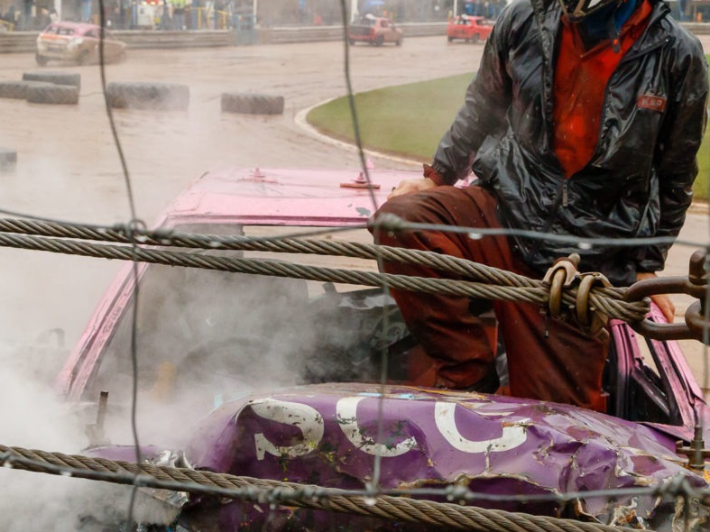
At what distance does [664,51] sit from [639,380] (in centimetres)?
101

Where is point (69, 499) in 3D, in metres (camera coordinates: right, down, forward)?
(-0.76, 0.62, 3.24)

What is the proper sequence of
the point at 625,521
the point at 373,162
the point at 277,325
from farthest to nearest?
the point at 373,162 → the point at 277,325 → the point at 625,521

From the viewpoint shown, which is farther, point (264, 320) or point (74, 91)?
point (74, 91)

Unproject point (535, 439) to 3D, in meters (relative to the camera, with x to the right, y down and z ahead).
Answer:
(0.39, 0.38, 2.72)

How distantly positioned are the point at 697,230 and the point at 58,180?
6.67 m

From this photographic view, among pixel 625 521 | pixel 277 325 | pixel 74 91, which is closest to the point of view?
pixel 625 521

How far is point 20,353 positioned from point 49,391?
84cm

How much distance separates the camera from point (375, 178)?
196 inches

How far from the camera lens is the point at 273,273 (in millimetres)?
2302

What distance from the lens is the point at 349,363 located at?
14.3ft

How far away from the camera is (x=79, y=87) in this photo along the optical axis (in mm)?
22197

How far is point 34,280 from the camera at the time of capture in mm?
8558

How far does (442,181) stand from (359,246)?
63.4 inches

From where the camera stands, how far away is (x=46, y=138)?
54.6ft

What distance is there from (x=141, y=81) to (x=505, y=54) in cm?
2172

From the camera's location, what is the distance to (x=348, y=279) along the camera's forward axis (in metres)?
2.42

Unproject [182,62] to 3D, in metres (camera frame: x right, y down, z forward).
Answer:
(-4.28, -5.05, 30.65)

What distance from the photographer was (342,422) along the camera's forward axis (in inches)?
109

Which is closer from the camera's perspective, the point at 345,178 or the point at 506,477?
the point at 506,477

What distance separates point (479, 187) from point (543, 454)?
1260 mm

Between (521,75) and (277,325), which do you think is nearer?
(521,75)

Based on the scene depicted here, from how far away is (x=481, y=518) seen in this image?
2100mm
